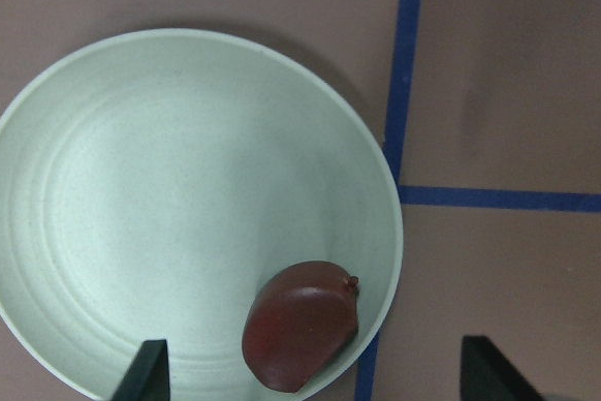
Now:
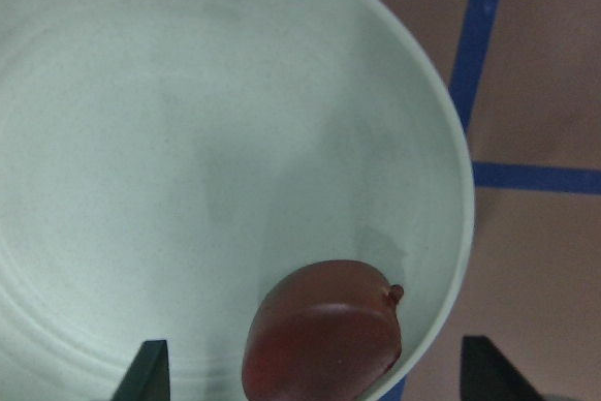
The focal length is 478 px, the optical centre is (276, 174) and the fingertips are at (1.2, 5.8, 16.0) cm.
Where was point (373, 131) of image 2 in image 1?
[331, 165]
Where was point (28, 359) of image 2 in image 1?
[82, 343]
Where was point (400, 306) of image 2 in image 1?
[360, 294]
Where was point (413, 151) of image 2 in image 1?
[359, 179]
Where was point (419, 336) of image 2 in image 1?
[375, 314]
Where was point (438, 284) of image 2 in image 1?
[383, 276]
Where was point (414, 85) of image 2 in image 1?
[353, 133]
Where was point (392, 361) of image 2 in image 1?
[351, 330]
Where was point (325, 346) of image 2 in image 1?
[301, 319]
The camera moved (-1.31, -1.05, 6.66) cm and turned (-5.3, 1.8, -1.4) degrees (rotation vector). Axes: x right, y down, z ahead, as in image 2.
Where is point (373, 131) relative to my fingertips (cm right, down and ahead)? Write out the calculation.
In image 1: (331, 165)
Lens distortion: small
Without the rotation = (331, 165) rotated by (5.3, -1.8, 1.4) degrees = (317, 122)
Disparity in x = 317 − 373 = -56 px
Pixels from centre = 317 − 276 = 41 px
Depth = (focal length × move right − pixels from centre × move ahead) / disparity = (478 × (-1.31) − 41 × 6.66) / (-56) = (-626.18 − 273.06) / (-56) = -899.24 / (-56) = 16.1 cm
Right of the camera = (x − centre x) × depth / focal length = (373 − 276) × 16.1 / 478 = 3.3 cm
Down from the camera = (y − centre y) × depth / focal length = (131 − 174) × 16.1 / 478 = -1.4 cm
Offset = (right, down, depth) − fingertips = (3.3, -1.4, 16.1) − (1.2, 5.8, 16.0) = (2.1, -7.2, 0.1) cm
Between the fingers? no
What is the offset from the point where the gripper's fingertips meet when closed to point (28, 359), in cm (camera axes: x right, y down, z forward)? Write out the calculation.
In image 1: (82, 343)
Lens distortion: small
Without the rotation = (82, 343) rotated by (5.3, -1.8, 1.4) degrees = (66, 292)
Disparity in y = 292 − 359 = -67 px
Pixels from centre = 292 − 174 = 118 px
Depth = (focal length × move down − pixels from centre × move ahead) / disparity = (478 × (-1.05) − 118 × 6.66) / (-67) = (-501.9 − 785.88) / (-67) = -1287.78 / (-67) = 19.2 cm
Right of the camera = (x − centre x) × depth / focal length = (28 − 276) × 19.2 / 478 = -10.0 cm
Down from the camera = (y − centre y) × depth / focal length = (359 − 174) × 19.2 / 478 = 7.4 cm
Offset = (right, down, depth) − fingertips = (-10.0, 7.4, 19.2) − (1.2, 5.8, 16.0) = (-11.2, 1.6, 3.2) cm
Between the fingers? no
